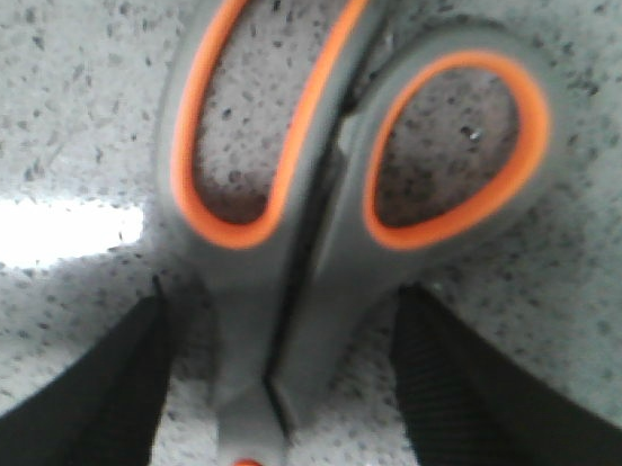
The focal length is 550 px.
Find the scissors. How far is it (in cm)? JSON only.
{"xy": [276, 359], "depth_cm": 11.8}
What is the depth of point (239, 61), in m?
0.116
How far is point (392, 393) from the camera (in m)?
0.129
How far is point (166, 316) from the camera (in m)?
0.110
